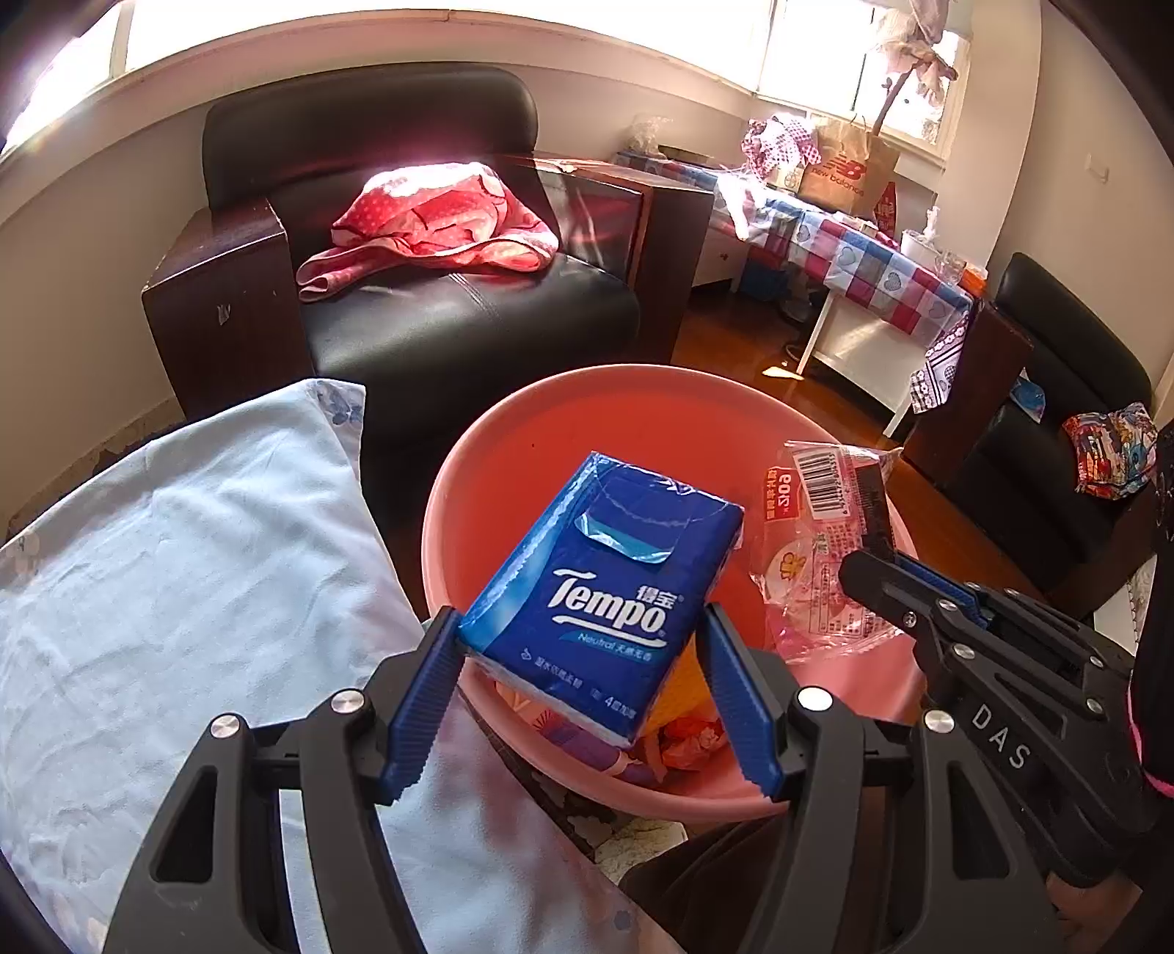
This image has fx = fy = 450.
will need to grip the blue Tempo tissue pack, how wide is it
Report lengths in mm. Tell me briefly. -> roughly 53 millimeters
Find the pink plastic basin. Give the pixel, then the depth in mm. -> (514, 434), 218 millimeters
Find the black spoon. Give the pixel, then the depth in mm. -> The camera can't see the black spoon from here.
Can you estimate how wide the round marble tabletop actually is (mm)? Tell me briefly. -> There isn't a round marble tabletop in this view.
